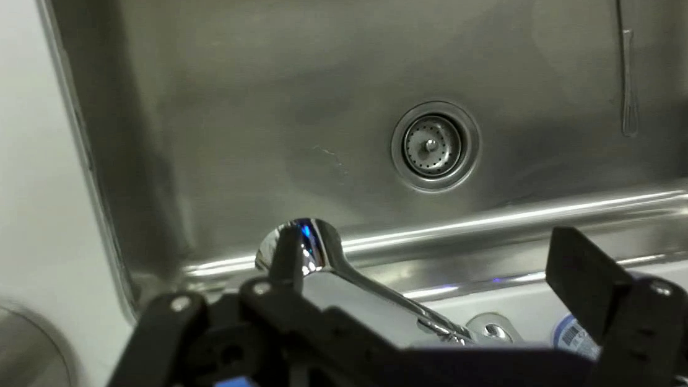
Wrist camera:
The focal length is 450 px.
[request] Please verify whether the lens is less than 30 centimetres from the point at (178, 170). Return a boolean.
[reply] false
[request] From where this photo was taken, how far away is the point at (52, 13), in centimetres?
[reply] roughly 39.8 centimetres
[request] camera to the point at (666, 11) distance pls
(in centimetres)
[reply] roughly 56.1 centimetres
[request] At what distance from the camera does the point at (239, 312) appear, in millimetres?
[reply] roughly 112 millimetres
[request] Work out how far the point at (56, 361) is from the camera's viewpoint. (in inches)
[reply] roughly 17.1 inches
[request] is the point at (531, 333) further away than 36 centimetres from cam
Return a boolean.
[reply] true
